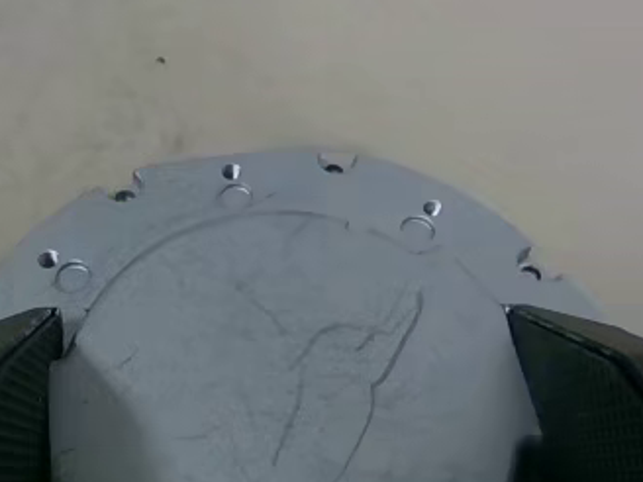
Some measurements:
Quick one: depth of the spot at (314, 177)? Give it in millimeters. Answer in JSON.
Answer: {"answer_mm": 115}
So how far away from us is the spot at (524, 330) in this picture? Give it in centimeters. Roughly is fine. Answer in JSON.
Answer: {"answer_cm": 10}
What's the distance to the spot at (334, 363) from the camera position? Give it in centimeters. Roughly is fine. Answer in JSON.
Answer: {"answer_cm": 10}
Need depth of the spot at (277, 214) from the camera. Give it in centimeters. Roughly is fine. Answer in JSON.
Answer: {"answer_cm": 11}
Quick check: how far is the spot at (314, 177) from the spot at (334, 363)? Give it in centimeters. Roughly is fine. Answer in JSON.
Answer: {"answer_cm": 3}
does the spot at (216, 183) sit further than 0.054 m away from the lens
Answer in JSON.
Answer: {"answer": true}
